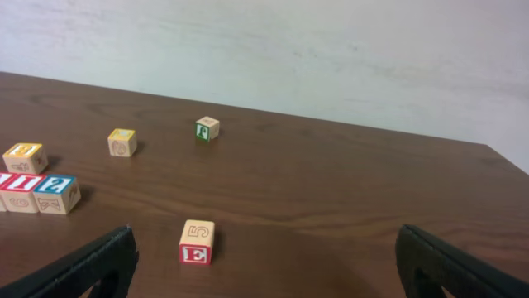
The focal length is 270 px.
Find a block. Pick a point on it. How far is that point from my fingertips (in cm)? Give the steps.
Where the fingertips would meet: at (261, 246), depth ≈ 9.5 cm
Block: at (195, 247), depth ≈ 25.4 cm
Forward = object depth − fingertip depth = 25.4 − 9.5 = 15.9 cm
Right of the fingertips ≈ -6.3 cm
Down from the fingertips ≈ 5.9 cm
Distance = √(forward² + right² + down²) = √(15.9² + (-6.3)² + 5.9²) = 18.1 cm
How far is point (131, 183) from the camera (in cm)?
35.3
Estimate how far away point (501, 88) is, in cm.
58.6
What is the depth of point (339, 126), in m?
0.614
